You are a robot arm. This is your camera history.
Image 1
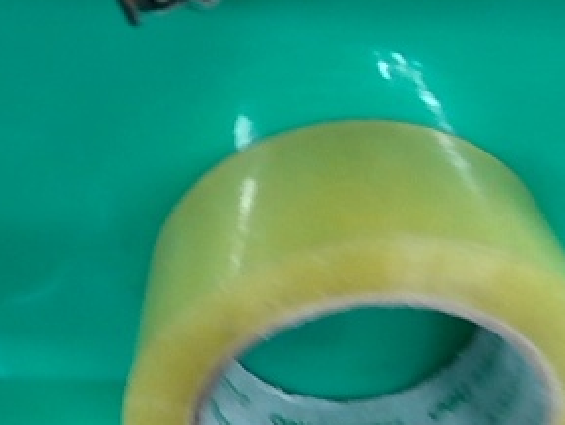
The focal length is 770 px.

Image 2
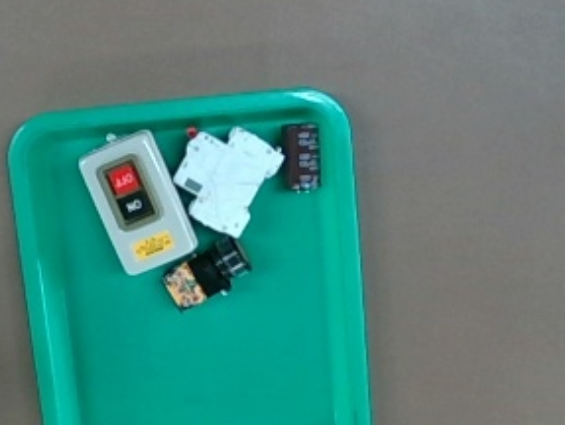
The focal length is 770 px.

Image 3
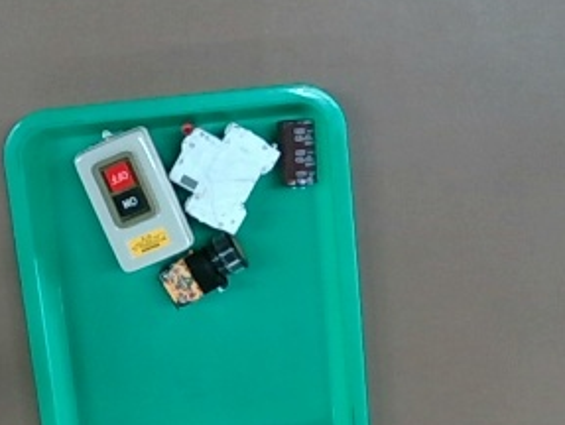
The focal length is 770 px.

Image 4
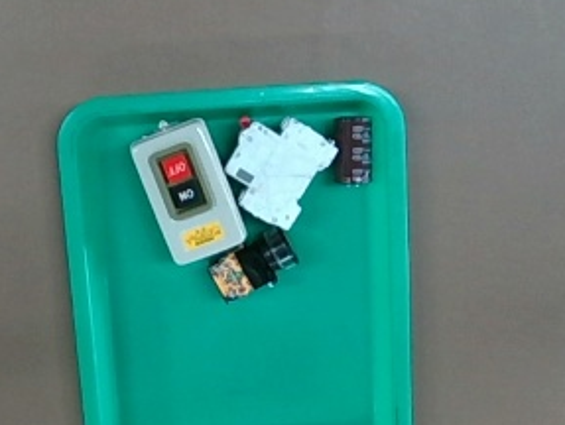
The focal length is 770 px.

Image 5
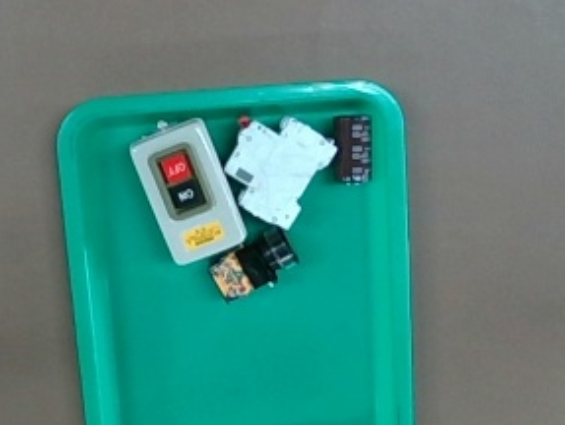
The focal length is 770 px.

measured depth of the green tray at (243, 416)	65 centimetres
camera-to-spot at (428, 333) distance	65 centimetres
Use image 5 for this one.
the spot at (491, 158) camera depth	63 centimetres
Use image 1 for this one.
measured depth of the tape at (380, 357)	23 centimetres
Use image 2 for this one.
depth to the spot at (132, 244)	57 centimetres
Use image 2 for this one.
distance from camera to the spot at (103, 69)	59 centimetres
